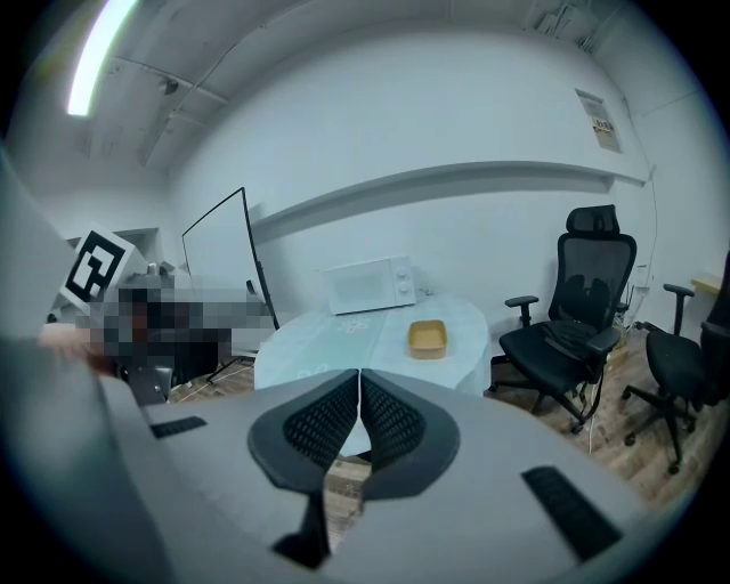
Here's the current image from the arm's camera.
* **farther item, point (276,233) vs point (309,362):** point (276,233)
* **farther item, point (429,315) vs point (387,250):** point (387,250)
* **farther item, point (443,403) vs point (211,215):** point (211,215)
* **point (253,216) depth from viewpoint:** 118.2 cm
